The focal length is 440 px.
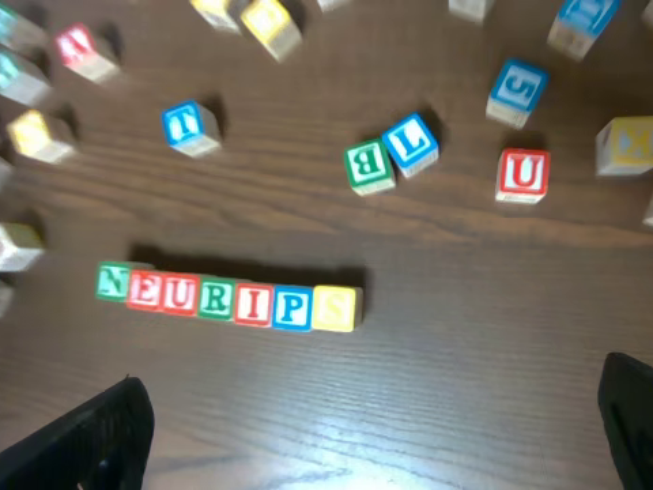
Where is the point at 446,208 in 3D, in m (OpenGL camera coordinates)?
(0.091, 0.027, -0.325)

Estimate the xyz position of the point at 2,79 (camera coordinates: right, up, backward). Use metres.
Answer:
(-0.283, 0.145, -0.407)

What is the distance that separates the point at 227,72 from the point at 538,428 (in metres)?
0.369

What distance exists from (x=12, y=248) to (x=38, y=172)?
3.12 inches

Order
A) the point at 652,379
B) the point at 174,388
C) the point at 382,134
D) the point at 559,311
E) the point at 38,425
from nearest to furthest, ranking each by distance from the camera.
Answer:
the point at 652,379 → the point at 559,311 → the point at 382,134 → the point at 174,388 → the point at 38,425

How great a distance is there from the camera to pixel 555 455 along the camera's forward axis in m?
0.293

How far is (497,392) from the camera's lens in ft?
1.005

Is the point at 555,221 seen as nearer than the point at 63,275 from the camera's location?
Yes

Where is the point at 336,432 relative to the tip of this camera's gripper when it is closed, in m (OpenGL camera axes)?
(0.001, -0.108, -0.241)

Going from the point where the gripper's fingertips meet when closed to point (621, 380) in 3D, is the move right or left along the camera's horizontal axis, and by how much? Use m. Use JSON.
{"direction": "right", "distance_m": 0.051}

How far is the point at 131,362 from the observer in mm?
388

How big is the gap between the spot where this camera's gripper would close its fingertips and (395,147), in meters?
0.240

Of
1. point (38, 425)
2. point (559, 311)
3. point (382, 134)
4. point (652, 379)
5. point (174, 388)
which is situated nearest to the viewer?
point (652, 379)

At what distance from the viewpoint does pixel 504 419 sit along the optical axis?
0.304 m

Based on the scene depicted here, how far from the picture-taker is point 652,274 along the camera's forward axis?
28.4 centimetres

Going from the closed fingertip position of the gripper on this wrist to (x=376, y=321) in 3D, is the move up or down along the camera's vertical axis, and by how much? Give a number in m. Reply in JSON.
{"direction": "down", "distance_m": 0.024}

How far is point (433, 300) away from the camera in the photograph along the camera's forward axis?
0.323m

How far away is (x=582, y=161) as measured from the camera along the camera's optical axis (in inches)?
11.86

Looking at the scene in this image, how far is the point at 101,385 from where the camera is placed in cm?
39.4

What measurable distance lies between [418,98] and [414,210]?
0.087m

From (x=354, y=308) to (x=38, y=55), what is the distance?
0.391 metres

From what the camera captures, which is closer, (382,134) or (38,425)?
(382,134)

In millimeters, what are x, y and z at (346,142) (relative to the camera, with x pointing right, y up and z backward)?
(16, 81, -349)

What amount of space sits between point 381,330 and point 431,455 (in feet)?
0.318

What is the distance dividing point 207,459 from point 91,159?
0.279m

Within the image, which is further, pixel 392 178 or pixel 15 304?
pixel 15 304

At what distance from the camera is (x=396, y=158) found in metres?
0.307
